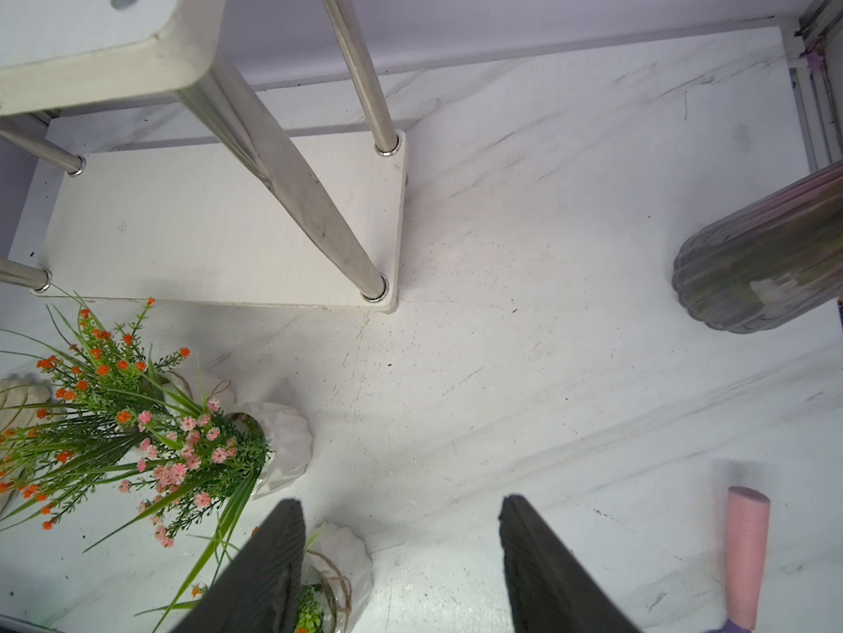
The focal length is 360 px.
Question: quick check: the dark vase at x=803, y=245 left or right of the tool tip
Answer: Right.

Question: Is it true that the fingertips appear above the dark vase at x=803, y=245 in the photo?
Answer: No.

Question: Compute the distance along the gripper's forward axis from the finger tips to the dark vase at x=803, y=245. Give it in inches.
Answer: 7.1 inches.

